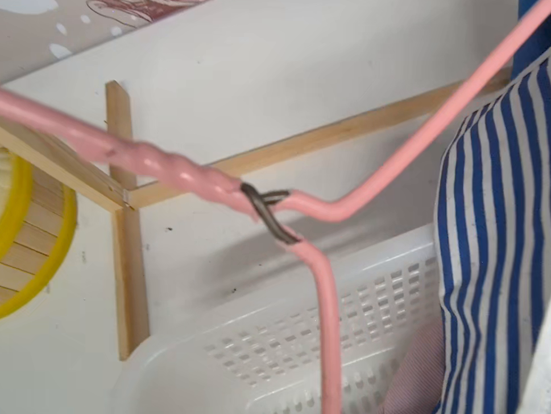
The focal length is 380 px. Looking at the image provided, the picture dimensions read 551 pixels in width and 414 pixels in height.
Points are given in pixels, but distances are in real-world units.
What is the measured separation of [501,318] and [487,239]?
3.5 cm

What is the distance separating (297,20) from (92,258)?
31.4cm

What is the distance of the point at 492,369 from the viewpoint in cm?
14.6

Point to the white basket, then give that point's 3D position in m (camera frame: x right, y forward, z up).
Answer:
(189,369), at (-0.049, 0.226, -0.089)

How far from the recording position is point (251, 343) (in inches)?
9.01

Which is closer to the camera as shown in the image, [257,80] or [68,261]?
[68,261]

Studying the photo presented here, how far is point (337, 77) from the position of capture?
0.393m

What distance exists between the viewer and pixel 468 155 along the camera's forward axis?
0.608ft

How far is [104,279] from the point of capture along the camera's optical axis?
1.197ft

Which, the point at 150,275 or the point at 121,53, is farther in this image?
the point at 121,53

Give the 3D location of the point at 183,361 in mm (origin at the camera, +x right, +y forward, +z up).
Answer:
(-51, 221, -83)

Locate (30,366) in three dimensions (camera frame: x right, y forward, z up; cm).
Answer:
(-20.8, 34.8, -12.9)

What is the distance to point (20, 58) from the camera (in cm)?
53.5

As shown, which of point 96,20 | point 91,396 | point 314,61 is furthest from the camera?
point 96,20

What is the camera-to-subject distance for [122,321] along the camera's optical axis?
0.318 metres

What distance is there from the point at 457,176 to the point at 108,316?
30.4 centimetres

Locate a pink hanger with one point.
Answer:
(325, 323)

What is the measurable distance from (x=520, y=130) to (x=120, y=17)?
0.506 metres

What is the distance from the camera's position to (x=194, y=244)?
0.356 metres
